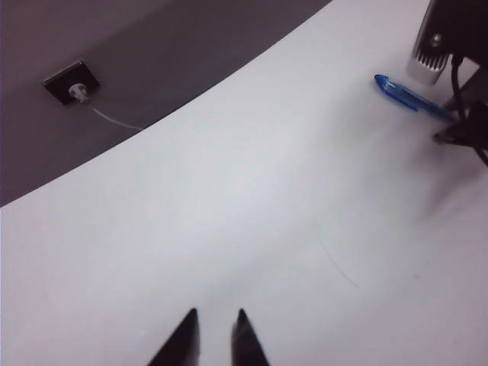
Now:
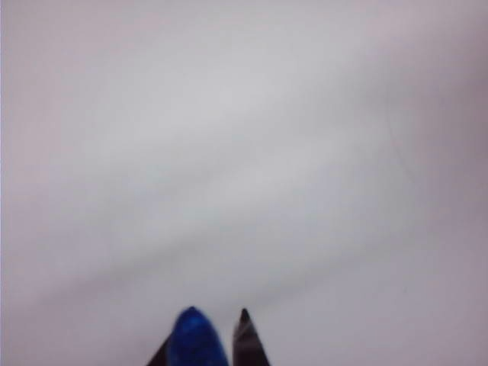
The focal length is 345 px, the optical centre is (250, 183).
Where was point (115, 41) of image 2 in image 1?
[97, 226]
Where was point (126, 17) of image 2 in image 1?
[103, 206]
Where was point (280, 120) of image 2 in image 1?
[234, 256]
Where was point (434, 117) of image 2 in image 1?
[357, 224]
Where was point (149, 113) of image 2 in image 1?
[128, 276]
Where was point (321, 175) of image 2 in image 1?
[277, 295]
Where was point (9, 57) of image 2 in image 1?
[18, 257]
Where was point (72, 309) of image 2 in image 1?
out of view
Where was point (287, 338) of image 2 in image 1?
out of view
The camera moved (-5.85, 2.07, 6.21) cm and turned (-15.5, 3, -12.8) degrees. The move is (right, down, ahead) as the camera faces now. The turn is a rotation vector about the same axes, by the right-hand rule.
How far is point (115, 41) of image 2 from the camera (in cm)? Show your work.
In image 1: (97, 226)
Lens distortion: small
Corrected for the turn = (97, 226) rotated by (15.5, -3, 12.8) degrees = (77, 94)
Disparity in y = 94 - 41 = 53 px
Pixels from centre = 94 - 183 = -89 px
Depth = (focal length * move down - pixels from centre * move ahead) / disparity = (345 * 2.07 - (-89) * 6.21) / 53 = (714.15 - (-552.69)) / 53 = 1266.84 / 53 = 23.9 cm
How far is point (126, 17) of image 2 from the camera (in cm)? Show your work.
In image 1: (103, 206)
Lens distortion: small
Corrected for the turn = (103, 206) rotated by (15.5, -3, 12.8) degrees = (85, 74)
Disparity in y = 74 - 17 = 57 px
Pixels from centre = 74 - 183 = -109 px
Depth = (focal length * move down - pixels from centre * move ahead) / disparity = (345 * 2.07 - (-109) * 6.21) / 57 = (714.15 - (-676.89)) / 57 = 1391.04 / 57 = 24.4 cm
